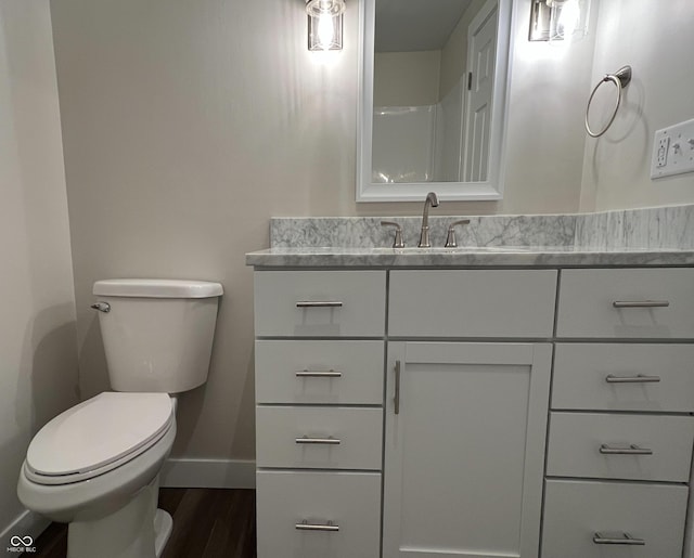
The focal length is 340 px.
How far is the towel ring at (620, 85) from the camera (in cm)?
102.2
